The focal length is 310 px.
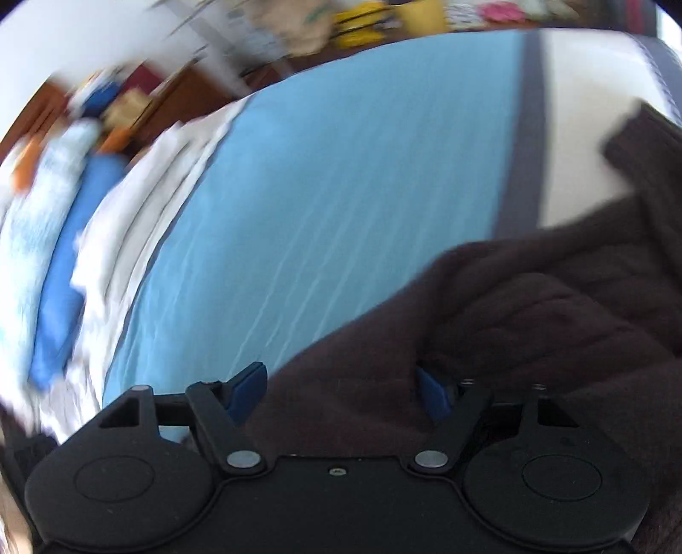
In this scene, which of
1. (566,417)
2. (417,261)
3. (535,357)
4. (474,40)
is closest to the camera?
(566,417)

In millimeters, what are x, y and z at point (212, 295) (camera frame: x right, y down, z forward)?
(-124, -3, 311)

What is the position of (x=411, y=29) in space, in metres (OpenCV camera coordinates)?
(0.312, -1.092, 0.929)

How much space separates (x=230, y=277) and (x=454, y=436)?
0.906 feet

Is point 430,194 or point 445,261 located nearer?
point 445,261

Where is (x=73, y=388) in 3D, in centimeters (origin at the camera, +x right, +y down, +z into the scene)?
(-56.0, 19.4, 49.7)

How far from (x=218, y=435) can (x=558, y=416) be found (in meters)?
0.089

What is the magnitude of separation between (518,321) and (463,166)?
0.430ft

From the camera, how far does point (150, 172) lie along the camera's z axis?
1.465 ft

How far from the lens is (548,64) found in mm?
184

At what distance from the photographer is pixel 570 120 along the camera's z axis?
161mm

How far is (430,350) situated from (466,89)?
243 mm

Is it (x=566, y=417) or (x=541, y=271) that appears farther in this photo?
(x=541, y=271)

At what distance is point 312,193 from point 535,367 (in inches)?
9.25

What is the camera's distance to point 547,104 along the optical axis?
0.578 ft

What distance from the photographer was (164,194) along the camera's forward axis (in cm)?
47.4

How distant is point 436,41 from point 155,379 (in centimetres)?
53.2

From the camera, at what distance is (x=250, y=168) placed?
0.369m

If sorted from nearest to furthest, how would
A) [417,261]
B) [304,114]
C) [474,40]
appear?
[417,261] < [474,40] < [304,114]

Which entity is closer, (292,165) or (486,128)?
(486,128)

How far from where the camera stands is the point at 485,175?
19.0 cm

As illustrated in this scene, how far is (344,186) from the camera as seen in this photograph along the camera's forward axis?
10.42 inches

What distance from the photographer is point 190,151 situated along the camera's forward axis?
48.7 centimetres
